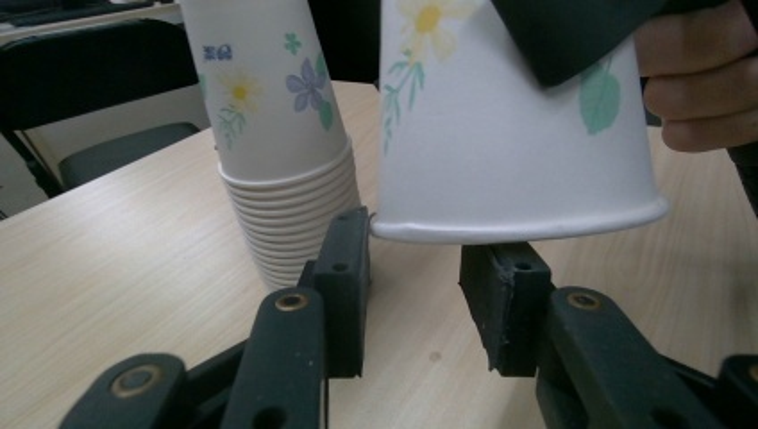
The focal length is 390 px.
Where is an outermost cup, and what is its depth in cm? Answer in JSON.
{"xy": [517, 158], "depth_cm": 8.0}
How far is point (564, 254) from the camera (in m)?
0.269
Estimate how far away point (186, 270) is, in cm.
29.8
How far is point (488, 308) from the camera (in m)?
0.086
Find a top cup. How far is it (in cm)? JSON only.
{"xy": [279, 134], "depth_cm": 17.7}
